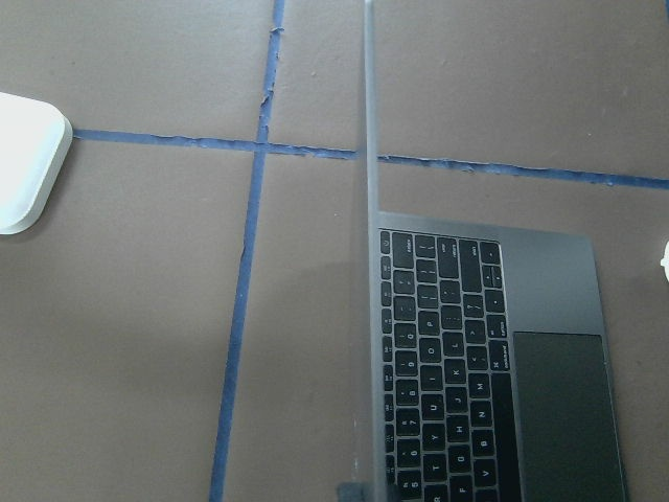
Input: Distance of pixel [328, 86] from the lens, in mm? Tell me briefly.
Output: Looks like 454 millimetres.
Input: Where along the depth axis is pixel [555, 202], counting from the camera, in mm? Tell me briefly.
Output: About 427 millimetres from the camera.
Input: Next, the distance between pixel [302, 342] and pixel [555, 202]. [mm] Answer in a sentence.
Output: It's about 251 millimetres.
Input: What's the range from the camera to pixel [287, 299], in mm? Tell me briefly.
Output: Looks like 396 millimetres.
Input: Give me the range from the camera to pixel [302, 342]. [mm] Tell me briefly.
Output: Close to 386 millimetres.
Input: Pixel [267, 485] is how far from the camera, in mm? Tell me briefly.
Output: 358 millimetres.
